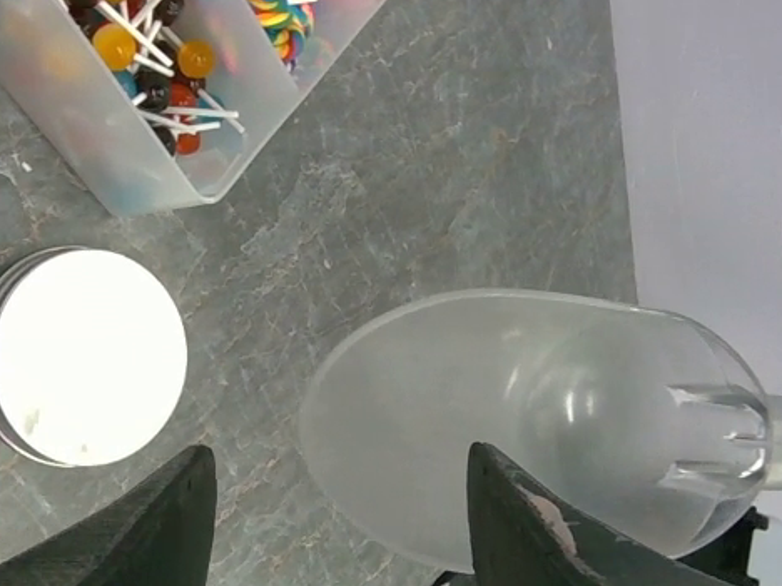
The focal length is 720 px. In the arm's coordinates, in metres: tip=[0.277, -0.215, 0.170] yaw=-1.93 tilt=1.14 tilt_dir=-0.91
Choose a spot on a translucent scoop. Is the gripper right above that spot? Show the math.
Translucent scoop: at (604, 389)
Where the gripper would land: (13, 424)
Error right in the image ≈ 0.063 m
Error up in the image ≈ 0.012 m
Image right, in the arm's axes = (cos(yaw), sin(yaw)) = (cos(-1.93), sin(-1.93)) = (-0.352, -0.936)
Image up, in the arm's axes = (-sin(yaw), cos(yaw)) = (0.936, -0.352)
Move = error right · image right + error up · image up = 0.063 · (-0.352, -0.936) + 0.012 · (0.936, -0.352) = (-0.011, -0.063) m
Goal = tip + move = (0.277, -0.215) + (-0.011, -0.063) = (0.266, -0.278) m
Length of the move = √((-0.011)² + (-0.063)²) = 0.064 m
Lined up (within 0.02 m)? 0.064 ≥ 0.02, so no
